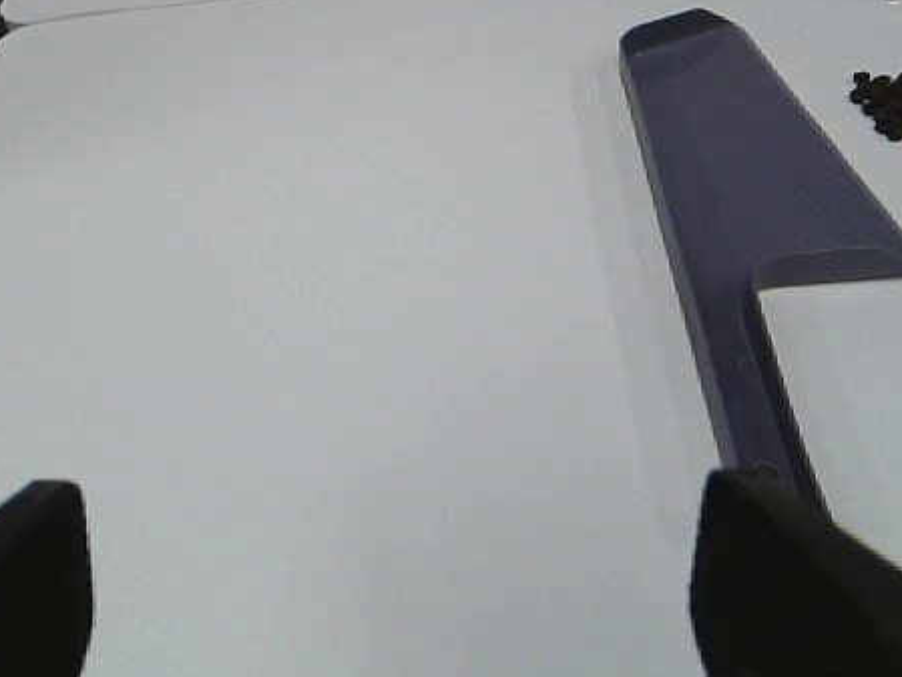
### What's the approach-axis offset to the dustpan seen at x=754, y=189 from the fingertips?
A: 206 mm
B: 110 mm
C: 387 mm
D: 59 mm
C

### How should I move, left or right, to get my gripper in line with the dustpan seen at x=754, y=189?
A: right
B: left
A

